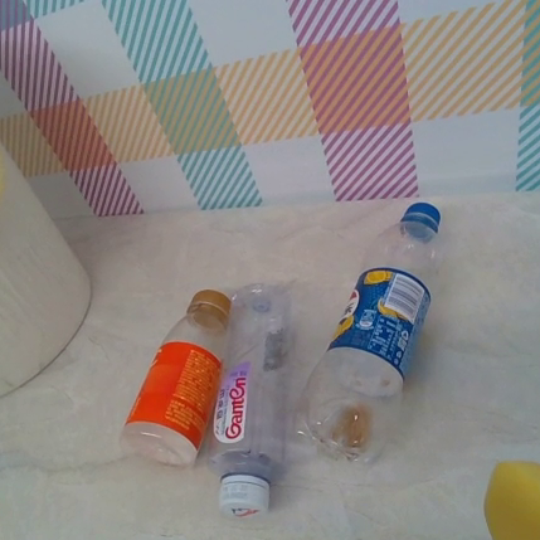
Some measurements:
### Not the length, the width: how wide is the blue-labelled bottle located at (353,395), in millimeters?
53 mm

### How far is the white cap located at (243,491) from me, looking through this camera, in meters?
0.311 m

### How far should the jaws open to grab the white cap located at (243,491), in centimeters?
3.1 cm

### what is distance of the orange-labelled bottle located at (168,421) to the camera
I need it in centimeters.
34.7 cm

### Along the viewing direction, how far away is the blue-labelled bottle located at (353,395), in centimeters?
32.3 cm

